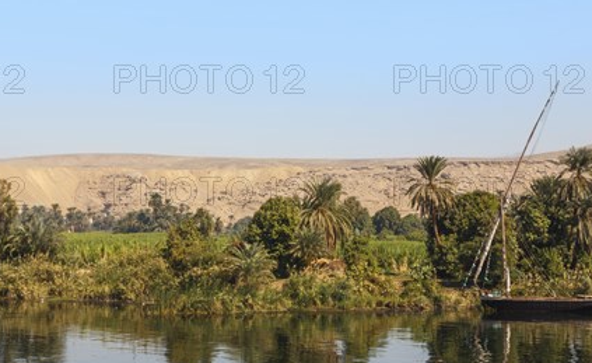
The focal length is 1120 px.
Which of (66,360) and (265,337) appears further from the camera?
(265,337)

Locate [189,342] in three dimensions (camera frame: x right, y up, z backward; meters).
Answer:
(-6.83, -10.35, -71.44)

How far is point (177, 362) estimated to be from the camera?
62.8m

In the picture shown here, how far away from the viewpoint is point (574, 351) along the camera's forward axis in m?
70.8

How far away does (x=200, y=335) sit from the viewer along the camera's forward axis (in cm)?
7540

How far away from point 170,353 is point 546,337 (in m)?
28.0

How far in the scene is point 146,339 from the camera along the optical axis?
72.3 meters

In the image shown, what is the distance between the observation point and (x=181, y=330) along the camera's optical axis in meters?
78.8

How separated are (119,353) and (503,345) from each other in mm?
25105

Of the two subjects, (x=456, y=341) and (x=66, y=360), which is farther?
(x=456, y=341)

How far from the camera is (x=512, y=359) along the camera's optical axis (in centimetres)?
6648

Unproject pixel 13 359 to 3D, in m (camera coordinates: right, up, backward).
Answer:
(-15.89, -9.99, -62.07)

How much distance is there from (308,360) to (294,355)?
2446 millimetres

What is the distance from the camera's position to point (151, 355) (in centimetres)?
6537

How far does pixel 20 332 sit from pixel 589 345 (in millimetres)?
37748

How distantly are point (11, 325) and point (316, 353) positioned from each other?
80.0ft

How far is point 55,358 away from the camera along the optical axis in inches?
2491

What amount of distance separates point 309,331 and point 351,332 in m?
2.95

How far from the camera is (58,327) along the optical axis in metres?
78.3

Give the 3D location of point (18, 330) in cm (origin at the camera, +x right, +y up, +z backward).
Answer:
(-1901, -1018, -7583)
